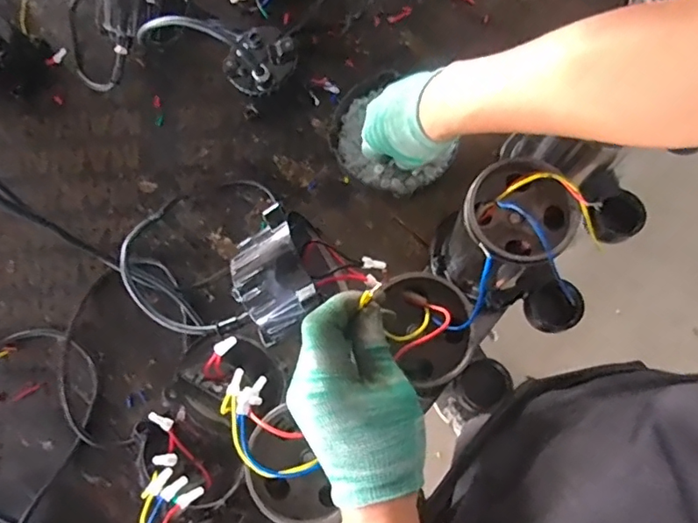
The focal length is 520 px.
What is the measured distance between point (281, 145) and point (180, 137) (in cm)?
13.0

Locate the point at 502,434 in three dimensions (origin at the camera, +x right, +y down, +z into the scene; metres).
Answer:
(0.137, 0.155, 0.463)

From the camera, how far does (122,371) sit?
0.578 meters

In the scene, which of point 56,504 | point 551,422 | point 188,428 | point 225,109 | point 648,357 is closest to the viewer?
point 551,422

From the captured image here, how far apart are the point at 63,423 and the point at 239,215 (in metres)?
0.303

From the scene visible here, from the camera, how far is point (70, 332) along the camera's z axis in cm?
59.2

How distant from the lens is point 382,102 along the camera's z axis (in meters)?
0.510

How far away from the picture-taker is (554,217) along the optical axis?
0.439m

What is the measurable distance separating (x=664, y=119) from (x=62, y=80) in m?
0.677

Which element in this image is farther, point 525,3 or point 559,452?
point 525,3

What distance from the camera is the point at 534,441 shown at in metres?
0.405

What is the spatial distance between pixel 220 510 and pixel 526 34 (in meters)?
0.671

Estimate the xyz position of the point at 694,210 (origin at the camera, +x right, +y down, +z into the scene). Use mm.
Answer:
(862, -127, 1290)

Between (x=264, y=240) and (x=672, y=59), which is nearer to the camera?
(x=672, y=59)

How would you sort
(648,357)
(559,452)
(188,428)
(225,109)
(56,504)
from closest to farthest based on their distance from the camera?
(559,452), (188,428), (56,504), (225,109), (648,357)

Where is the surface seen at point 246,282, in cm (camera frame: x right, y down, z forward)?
(-7.5, 1.5, 38.0)

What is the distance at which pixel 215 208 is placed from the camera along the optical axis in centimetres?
62.8

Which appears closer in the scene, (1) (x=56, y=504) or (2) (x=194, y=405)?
(2) (x=194, y=405)

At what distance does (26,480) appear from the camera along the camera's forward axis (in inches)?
21.74

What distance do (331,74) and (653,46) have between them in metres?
0.429

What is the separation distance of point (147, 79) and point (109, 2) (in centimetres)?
10.1

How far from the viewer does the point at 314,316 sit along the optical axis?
331 mm

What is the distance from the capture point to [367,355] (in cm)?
33.8
